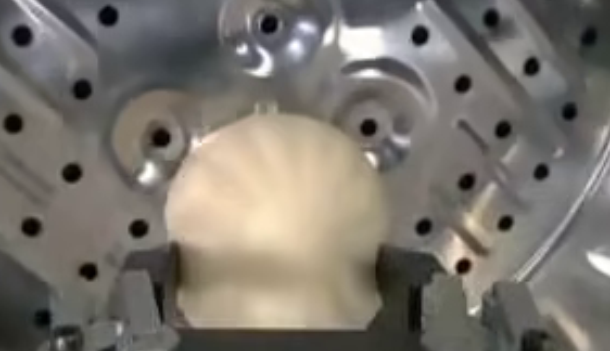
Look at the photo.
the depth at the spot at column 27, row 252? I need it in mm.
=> 230
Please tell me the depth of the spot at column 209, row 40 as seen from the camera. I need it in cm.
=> 22.4
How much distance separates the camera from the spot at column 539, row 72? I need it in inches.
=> 10.1
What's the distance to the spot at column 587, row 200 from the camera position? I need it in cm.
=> 26.7
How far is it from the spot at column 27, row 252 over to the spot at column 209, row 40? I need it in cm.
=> 9.2
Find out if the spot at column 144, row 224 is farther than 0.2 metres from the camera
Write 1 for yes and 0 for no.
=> 1
